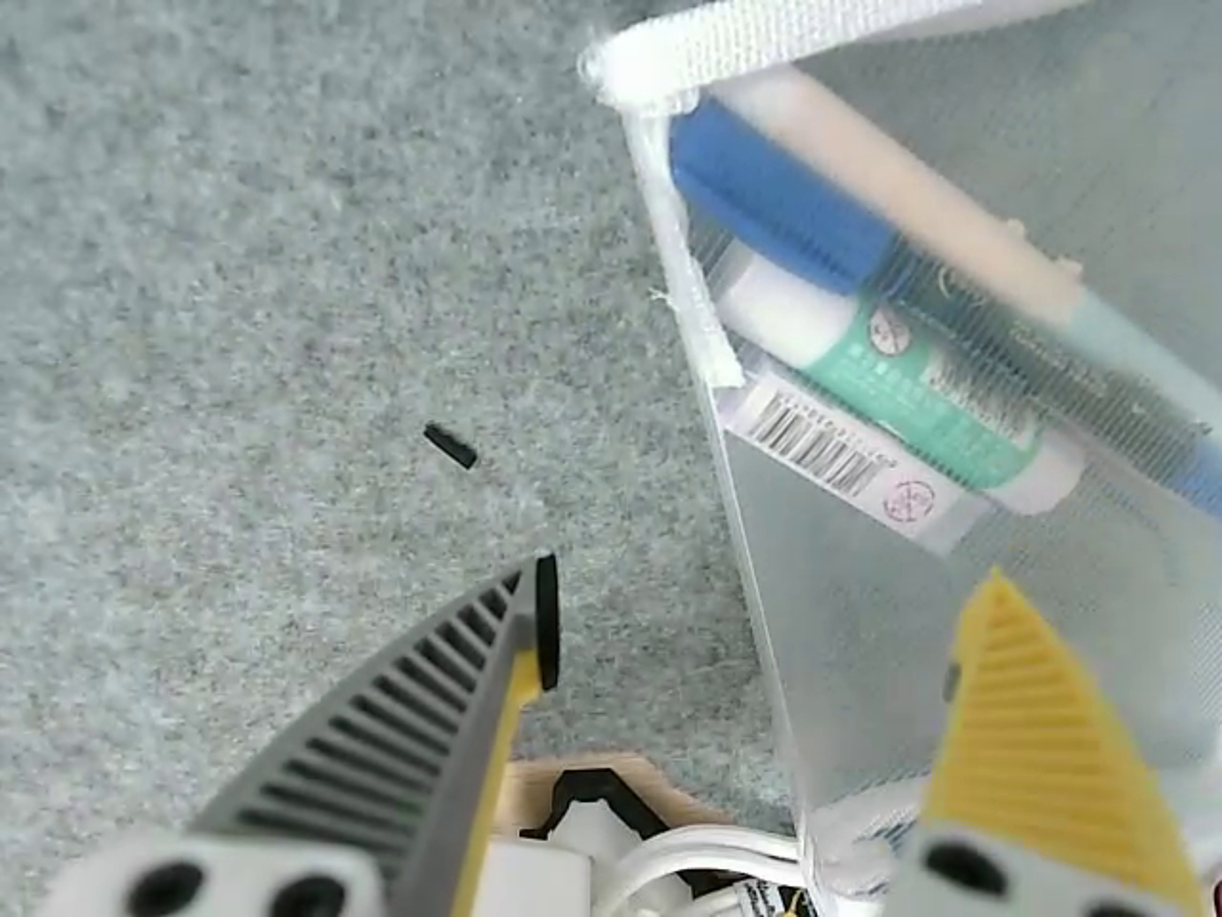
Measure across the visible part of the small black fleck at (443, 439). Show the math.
Real size ~ 1.3 cm
Edge pixels: (426, 426), (473, 462)
Size in pixels = sqrt((473 - 426)**2 + (462 - 426)**2) = 59 px
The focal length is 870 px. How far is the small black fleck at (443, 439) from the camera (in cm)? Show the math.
Depth = focal length * real size / size in pixels = 870 * 1.3 / 59 = 19.2 cm
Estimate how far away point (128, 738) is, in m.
0.232
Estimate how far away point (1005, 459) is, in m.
0.200
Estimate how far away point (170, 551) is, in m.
0.202
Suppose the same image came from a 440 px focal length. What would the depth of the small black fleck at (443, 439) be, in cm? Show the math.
Depth = focal length * real size / size in pixels = 440 * 1.3 / 59 = 9.7 cm
